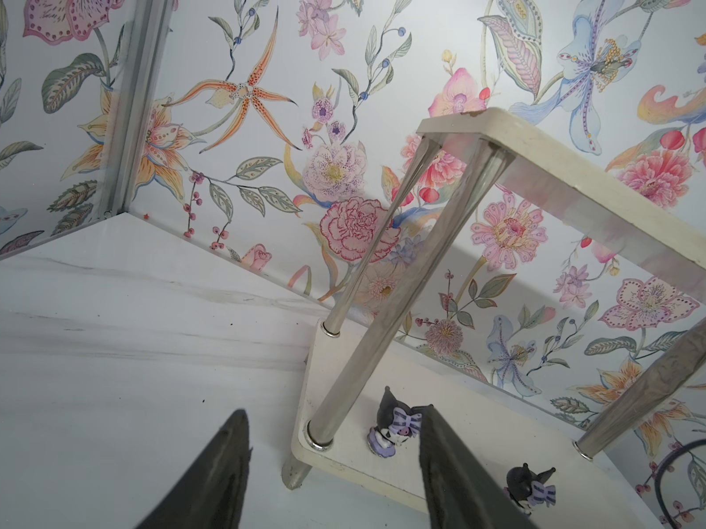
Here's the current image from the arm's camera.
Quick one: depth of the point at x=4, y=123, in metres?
0.319 m
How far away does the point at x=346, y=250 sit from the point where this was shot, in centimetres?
61.9 cm
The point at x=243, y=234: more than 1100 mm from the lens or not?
No
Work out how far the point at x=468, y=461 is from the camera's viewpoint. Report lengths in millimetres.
73 mm
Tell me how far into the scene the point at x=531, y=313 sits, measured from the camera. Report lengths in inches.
27.3 in
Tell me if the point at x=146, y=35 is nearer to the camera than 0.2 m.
No
